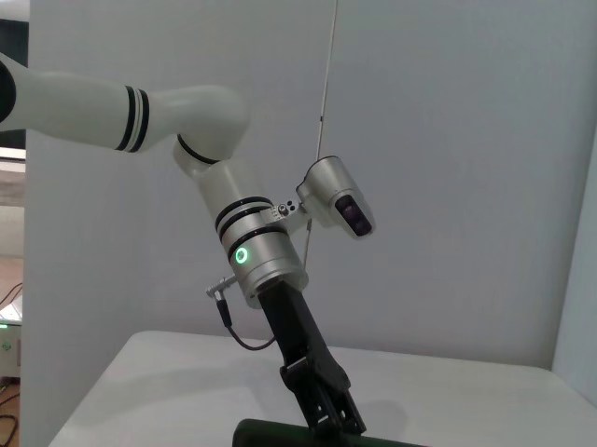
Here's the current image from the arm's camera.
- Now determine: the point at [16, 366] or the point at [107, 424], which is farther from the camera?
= point at [16, 366]
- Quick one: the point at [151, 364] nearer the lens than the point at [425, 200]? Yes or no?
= yes
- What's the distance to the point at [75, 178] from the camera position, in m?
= 0.749
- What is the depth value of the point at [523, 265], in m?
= 0.809
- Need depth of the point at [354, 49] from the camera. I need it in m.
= 0.736
